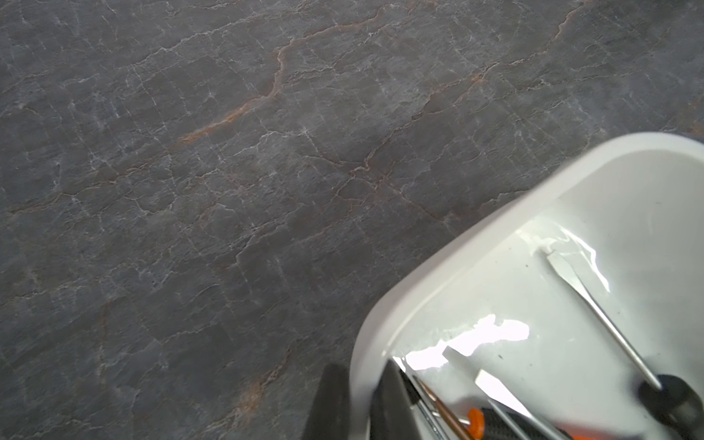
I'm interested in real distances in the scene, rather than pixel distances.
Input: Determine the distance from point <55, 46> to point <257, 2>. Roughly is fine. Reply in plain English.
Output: distance from point <55, 46> to point <257, 2> is roughly 17 centimeters
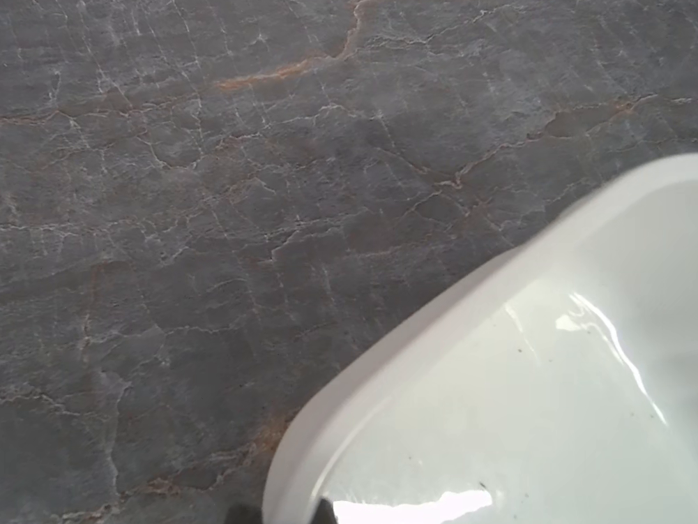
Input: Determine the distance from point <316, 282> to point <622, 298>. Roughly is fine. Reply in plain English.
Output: distance from point <316, 282> to point <622, 298> is roughly 11 centimeters
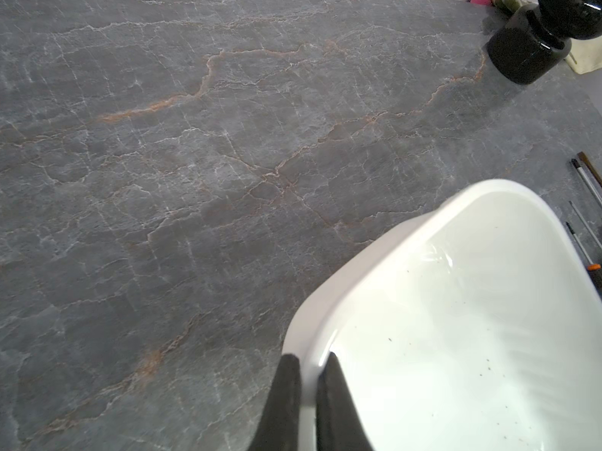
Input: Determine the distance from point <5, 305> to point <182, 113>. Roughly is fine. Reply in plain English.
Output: distance from point <5, 305> to point <182, 113> is roughly 16 centimeters
